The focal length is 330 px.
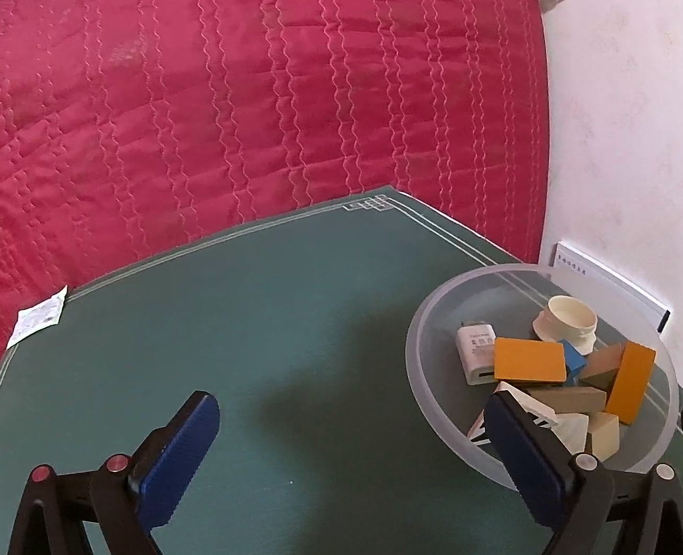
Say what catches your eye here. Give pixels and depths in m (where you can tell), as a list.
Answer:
- paper label (37, 315)
- green table (273, 328): 0.301 m
- clear plastic bowl (417, 350)
- red quilt (245, 86): 0.437 m
- white charger (475, 352): 0.217 m

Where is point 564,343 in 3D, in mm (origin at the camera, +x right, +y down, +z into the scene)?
(169, 48, 202)

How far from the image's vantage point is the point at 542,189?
747 millimetres

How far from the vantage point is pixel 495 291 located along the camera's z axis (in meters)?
0.28

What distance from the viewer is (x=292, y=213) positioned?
54.6cm

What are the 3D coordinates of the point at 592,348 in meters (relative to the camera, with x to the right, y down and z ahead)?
(0.212, 0.057, 0.210)

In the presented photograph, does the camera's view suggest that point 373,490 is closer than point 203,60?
Yes

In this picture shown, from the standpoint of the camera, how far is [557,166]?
71.4cm

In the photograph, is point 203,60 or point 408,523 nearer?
point 408,523

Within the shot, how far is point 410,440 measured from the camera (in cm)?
18.9

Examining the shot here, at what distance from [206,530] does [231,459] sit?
0.06 meters

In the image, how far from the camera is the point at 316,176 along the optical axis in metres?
0.55

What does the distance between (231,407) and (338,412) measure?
8.4 centimetres

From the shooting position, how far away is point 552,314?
0.738ft

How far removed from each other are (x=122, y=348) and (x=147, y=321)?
49mm

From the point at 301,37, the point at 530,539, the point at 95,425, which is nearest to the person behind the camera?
the point at 530,539

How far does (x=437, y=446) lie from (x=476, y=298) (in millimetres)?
140

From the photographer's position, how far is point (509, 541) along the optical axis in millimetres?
118
